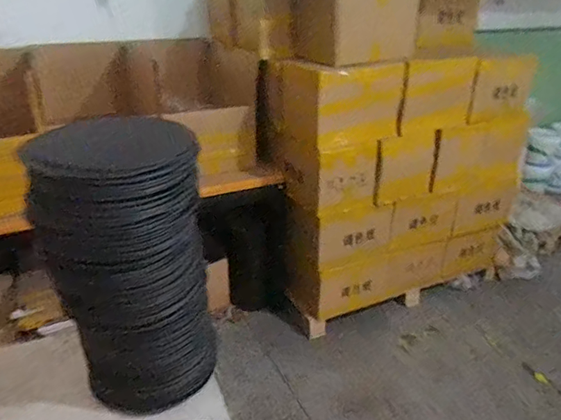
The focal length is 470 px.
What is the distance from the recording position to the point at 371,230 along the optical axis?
2.012 meters

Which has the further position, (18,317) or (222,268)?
(222,268)

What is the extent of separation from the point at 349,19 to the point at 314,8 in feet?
0.978

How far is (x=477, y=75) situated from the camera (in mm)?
1800

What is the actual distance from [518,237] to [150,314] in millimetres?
2269

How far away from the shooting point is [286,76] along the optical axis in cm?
172.3

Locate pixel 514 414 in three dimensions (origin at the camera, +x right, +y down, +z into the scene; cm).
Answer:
(89.1, 78.2, 179.9)

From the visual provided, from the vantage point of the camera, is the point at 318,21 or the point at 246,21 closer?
the point at 318,21

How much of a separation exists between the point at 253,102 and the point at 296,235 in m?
0.584

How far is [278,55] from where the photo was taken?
182.2 centimetres

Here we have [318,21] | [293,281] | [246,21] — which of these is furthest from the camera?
[293,281]

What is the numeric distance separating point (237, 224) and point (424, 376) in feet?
3.387

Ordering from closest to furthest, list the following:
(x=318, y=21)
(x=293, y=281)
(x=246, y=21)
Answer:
(x=318, y=21), (x=246, y=21), (x=293, y=281)

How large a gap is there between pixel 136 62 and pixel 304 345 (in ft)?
4.760

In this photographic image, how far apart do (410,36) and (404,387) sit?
1366mm

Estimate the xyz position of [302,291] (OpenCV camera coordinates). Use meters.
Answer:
(0.096, 0.356, 2.060)

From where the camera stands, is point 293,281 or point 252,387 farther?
point 293,281

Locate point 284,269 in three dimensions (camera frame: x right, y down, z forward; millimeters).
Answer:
(17, 262, 2082)

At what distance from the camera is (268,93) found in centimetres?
186.0

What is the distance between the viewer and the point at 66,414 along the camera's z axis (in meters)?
0.874

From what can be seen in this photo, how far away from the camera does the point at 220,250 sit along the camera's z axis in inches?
87.95

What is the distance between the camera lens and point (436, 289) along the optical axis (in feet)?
7.487

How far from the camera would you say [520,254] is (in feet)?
8.403
